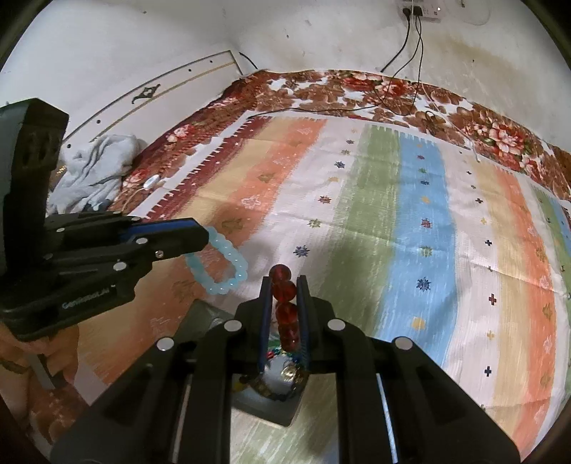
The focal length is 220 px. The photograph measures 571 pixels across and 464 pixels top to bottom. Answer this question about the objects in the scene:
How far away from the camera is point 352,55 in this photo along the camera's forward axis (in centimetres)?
73.0

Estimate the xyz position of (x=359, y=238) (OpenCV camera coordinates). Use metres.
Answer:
(0.115, 0.012, 0.329)

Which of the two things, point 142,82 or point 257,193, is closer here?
point 257,193

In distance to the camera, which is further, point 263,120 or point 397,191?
point 263,120

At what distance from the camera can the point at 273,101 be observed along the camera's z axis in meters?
0.75

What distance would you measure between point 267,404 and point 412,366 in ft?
0.70

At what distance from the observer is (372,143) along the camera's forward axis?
0.50 metres

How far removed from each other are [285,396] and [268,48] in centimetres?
133.5

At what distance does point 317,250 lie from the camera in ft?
1.06

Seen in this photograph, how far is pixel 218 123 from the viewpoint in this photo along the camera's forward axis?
0.68 metres

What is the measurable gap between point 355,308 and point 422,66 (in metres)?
1.00

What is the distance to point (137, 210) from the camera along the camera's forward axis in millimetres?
429

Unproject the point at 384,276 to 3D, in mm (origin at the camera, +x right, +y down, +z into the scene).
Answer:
(139, 64, 282)

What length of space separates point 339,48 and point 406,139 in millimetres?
638

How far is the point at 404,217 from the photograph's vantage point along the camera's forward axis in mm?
341

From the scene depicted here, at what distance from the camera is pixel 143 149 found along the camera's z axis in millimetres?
678

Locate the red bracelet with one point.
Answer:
[286, 307]

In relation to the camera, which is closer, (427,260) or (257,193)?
(427,260)
